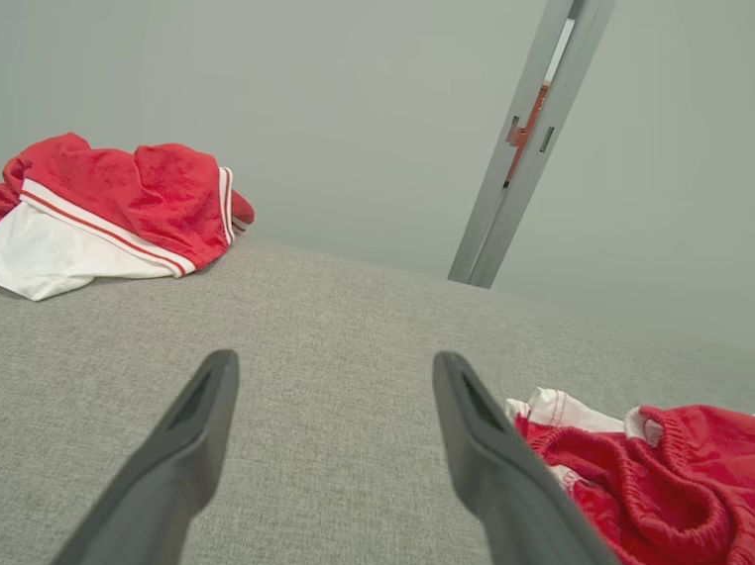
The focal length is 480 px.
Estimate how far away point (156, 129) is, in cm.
71.0
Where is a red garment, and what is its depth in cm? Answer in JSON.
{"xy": [160, 191], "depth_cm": 40.1}
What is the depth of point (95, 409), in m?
0.247
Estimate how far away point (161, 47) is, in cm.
65.2
